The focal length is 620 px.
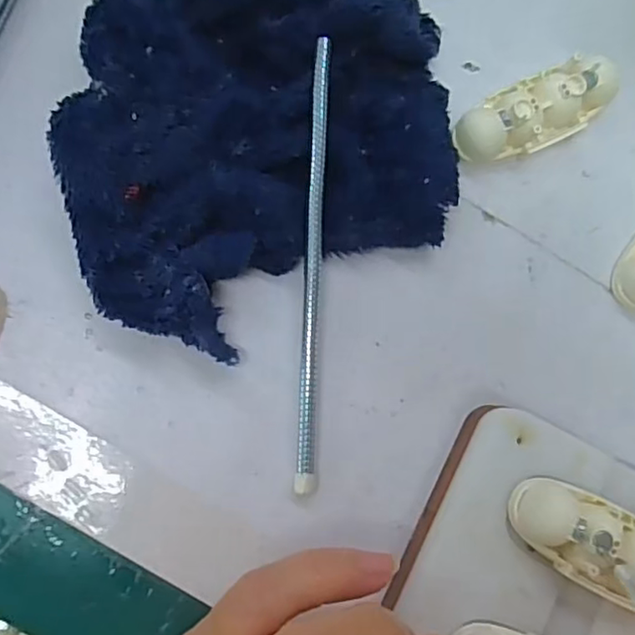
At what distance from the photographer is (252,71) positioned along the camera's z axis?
0.205 m

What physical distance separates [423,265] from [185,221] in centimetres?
8.1

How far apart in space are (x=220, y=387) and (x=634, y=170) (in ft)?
0.557

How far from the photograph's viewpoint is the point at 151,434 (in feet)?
0.633

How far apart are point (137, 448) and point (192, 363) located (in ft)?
0.102

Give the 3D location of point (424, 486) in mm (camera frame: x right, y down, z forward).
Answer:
(35, 56, 204)

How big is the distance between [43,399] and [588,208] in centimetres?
19.5

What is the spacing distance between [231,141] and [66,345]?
0.268 ft

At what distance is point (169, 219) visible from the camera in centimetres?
18.3

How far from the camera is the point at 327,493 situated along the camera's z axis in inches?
7.81

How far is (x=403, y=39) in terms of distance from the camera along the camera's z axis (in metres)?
0.199

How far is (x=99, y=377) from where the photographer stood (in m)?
0.192

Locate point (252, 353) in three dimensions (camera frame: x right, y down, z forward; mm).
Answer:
(-21, 12, 201)

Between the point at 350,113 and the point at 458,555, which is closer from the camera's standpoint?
the point at 458,555

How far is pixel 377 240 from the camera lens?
0.663 ft

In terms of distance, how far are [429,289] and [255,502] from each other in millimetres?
91

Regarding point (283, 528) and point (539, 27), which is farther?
point (539, 27)

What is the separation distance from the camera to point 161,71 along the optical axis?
0.624ft

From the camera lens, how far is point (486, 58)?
22.3 centimetres

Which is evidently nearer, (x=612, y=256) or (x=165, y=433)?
(x=165, y=433)

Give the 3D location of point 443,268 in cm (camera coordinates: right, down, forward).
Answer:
(4.3, -1.7, 21.1)
